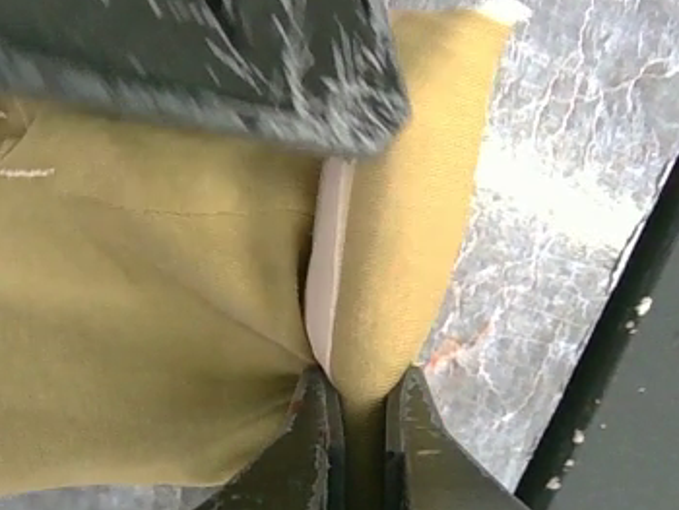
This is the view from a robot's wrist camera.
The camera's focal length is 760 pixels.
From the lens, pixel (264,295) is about 5.5 inches away.
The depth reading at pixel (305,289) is 5.5 inches.
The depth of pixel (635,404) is 6.5 inches.
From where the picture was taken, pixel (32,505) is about 6.0 inches away.
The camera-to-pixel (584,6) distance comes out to 6.3 inches.
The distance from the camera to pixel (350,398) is 5.0 inches.
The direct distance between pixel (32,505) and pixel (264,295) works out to 2.6 inches.
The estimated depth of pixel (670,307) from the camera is 6.5 inches.
